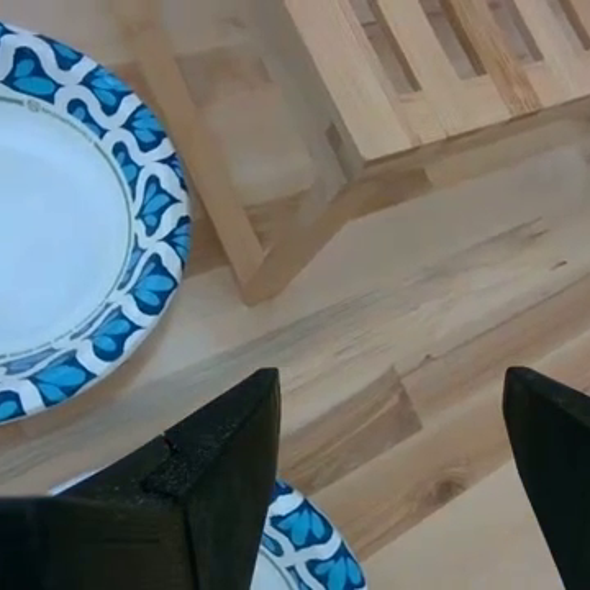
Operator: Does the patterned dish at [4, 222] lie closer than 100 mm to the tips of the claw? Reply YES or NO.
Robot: NO
